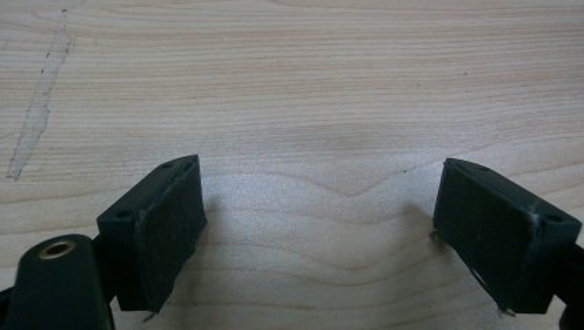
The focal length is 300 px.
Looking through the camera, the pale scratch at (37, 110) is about 128 millimeters away.
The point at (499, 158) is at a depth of 113 millimeters.
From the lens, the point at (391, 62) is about 136 millimeters away.
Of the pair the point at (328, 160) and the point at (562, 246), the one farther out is the point at (328, 160).
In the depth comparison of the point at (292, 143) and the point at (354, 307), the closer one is the point at (354, 307).
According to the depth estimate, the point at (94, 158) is 118 millimeters from the camera.
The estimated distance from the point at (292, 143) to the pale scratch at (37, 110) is 111 millimeters.
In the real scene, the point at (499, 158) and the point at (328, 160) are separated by 65 millimeters, point to point.
